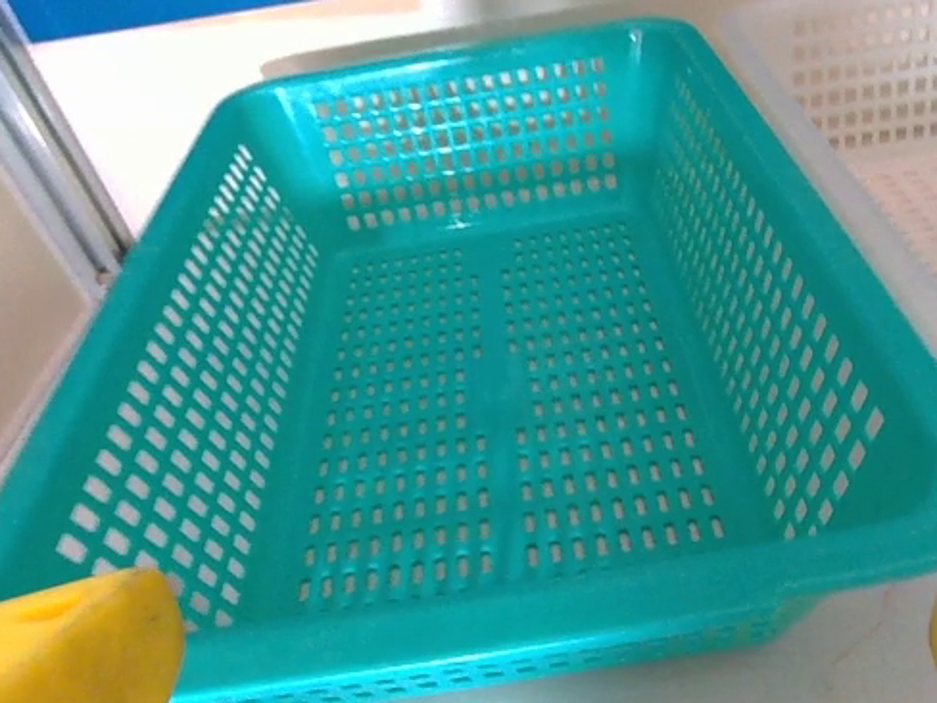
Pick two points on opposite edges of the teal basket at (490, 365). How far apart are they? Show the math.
Actual span ≈ 26.1 cm
Opposite edges: (32, 434), (890, 300)
Span in the image = √((890 - 32)² + (434 - 300)²) = 868 px
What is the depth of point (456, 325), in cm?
39.7
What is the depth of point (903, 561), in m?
0.162
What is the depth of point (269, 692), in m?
0.164
